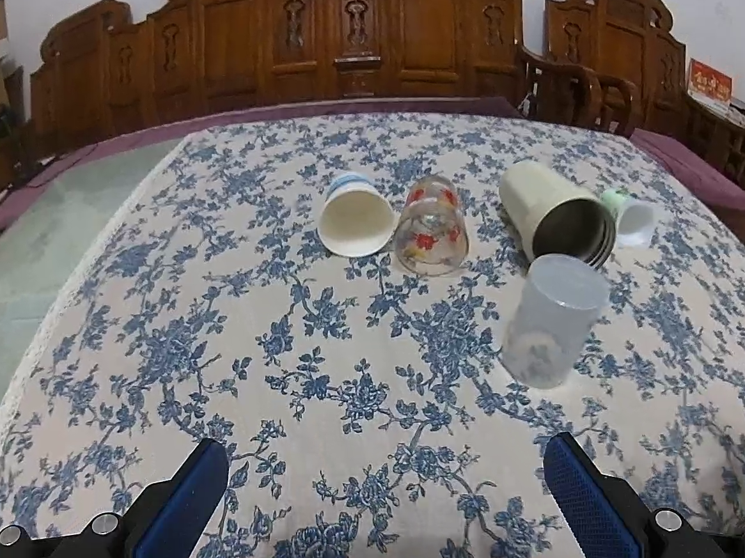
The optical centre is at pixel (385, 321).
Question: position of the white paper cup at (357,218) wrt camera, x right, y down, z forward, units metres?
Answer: (-0.028, -0.102, 0.355)

